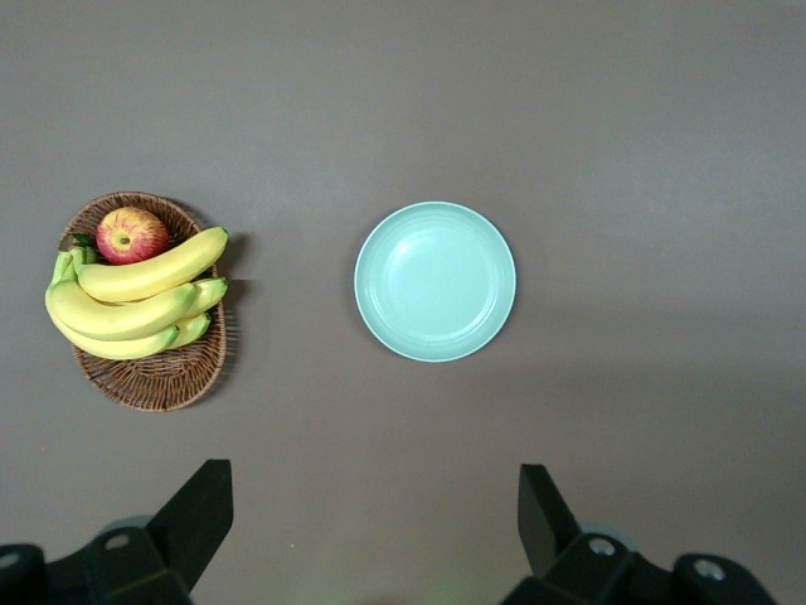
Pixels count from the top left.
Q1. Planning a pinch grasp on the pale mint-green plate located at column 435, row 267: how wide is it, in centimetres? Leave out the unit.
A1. 19.9

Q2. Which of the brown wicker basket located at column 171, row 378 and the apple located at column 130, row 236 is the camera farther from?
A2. brown wicker basket

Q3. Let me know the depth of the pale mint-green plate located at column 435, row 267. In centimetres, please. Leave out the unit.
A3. 62.0

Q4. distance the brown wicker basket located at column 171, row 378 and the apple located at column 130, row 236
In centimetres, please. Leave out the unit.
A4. 19.7

